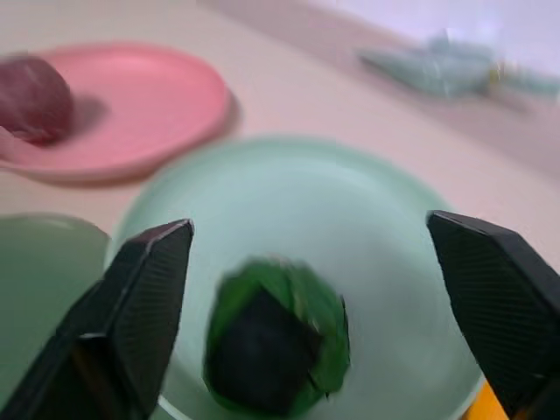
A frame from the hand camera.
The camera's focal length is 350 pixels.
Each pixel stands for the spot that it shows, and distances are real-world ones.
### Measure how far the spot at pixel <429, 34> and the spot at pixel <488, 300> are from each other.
The vector from the spot at pixel <429, 34> to the spot at pixel <488, 300> has a length of 516 mm.

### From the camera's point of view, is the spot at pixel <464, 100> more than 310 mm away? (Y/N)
Y

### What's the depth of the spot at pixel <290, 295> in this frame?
The camera sees the spot at pixel <290, 295> at a depth of 123 mm.

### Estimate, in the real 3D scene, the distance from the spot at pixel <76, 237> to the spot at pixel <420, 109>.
From the spot at pixel <76, 237> to the spot at pixel <420, 109> it is 333 mm.

